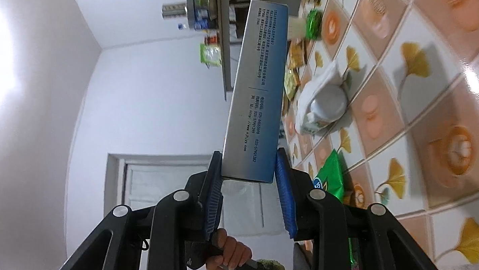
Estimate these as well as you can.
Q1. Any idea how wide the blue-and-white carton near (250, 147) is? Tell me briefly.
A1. A grasp on the blue-and-white carton near (250, 147) requires a jaw opening of about 29 mm.

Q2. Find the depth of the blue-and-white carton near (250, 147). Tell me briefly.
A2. The distance from the camera to the blue-and-white carton near (250, 147) is 112 mm.

